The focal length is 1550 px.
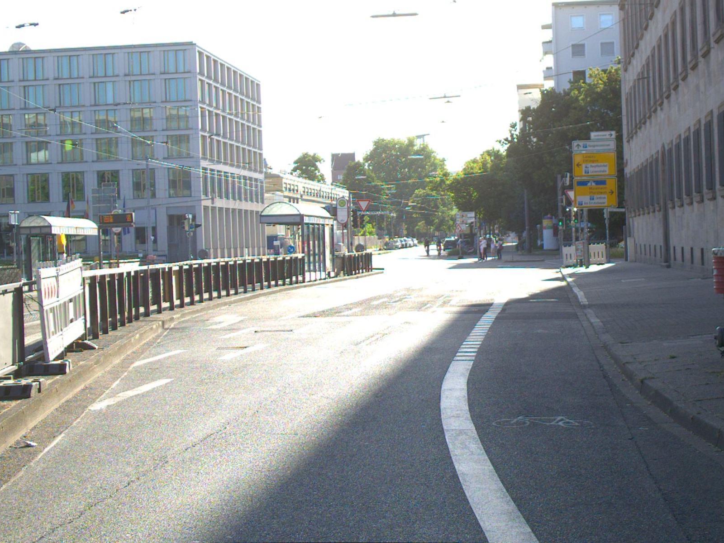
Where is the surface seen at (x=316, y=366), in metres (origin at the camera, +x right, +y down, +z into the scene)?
(-0.54, 1.12, 18.39)

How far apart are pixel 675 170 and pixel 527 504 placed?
5402 centimetres

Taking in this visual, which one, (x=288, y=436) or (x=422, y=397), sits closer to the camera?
(x=288, y=436)

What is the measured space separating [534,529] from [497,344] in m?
13.4

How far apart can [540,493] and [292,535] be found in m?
1.90

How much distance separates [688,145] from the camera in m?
56.3

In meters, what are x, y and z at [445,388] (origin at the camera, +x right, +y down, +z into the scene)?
(0.84, 1.16, 15.62)

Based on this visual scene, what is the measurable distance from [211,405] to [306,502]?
17.2 feet

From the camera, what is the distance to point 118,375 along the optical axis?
17.6 meters

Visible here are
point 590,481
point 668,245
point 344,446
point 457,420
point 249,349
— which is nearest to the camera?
point 590,481

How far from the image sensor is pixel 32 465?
1077cm

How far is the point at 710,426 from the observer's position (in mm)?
12280

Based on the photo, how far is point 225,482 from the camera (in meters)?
9.99

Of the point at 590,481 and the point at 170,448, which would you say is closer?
the point at 590,481

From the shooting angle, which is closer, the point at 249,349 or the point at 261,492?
the point at 261,492

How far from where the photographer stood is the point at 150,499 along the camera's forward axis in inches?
367

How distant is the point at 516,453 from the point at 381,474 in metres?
1.45

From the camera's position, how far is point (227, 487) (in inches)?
384

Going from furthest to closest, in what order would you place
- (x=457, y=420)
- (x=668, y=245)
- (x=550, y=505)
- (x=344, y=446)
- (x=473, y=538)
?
(x=668, y=245) → (x=457, y=420) → (x=344, y=446) → (x=550, y=505) → (x=473, y=538)

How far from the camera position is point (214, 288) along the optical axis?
3848 centimetres

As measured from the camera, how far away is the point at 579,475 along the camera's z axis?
10050 mm

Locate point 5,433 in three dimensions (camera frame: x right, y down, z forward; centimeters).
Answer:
(-259, 116, 1121)

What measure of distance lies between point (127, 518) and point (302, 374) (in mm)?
8688
